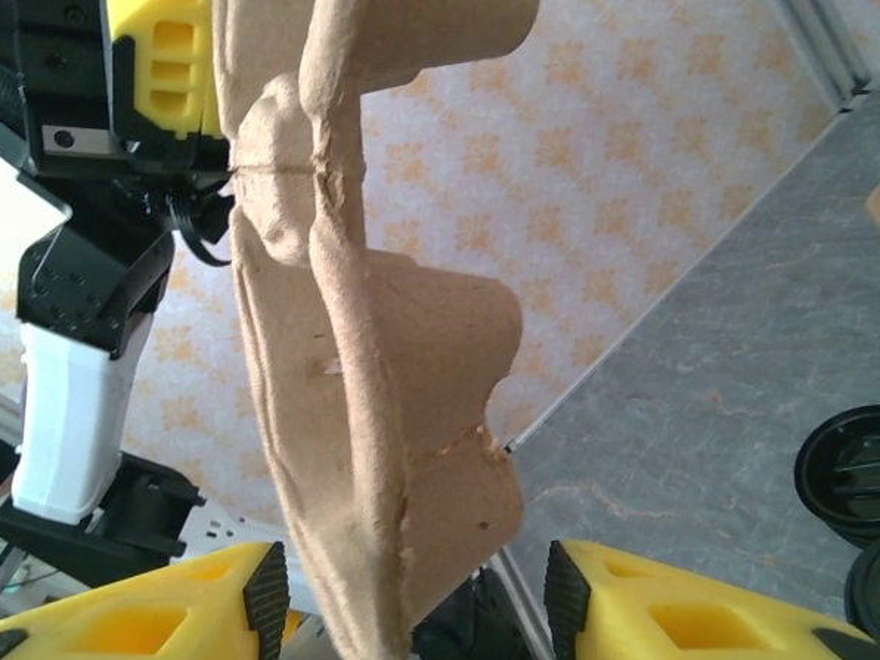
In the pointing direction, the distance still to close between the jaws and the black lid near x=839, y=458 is 10 inches.
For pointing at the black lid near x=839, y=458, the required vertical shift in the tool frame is down.
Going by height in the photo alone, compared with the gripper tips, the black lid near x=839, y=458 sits higher.
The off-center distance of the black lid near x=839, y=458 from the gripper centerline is 12 inches right.
